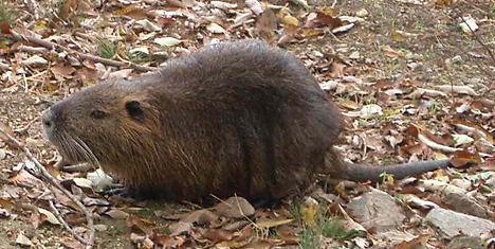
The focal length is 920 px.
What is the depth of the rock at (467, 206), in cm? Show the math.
Edge pixels: (441, 198), (486, 210)
Real size ≈ 24.9 cm
Size in pixels = √((486 − 441)² + (210 − 198)²) = 47 px
Distance from the camera = focal length × real size ÷ size in pixels = 920 × 24.9 ÷ 47 = 487.4 cm
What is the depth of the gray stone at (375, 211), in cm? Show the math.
Edge pixels: (358, 196), (397, 227)
Real size ≈ 25.7 cm
Size in pixels = √((397 − 358)² + (227 − 196)²) = 50 px
Distance from the camera = focal length × real size ÷ size in pixels = 920 × 25.7 ÷ 50 = 472.9 cm
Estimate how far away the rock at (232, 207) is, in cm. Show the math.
Edge pixels: (215, 208), (254, 208)
Real size ≈ 20.4 cm
Size in pixels = 254 − 215 = 39 px
Distance from the camera = focal length × real size ÷ size in pixels = 920 × 20.4 ÷ 39 = 481.2 cm
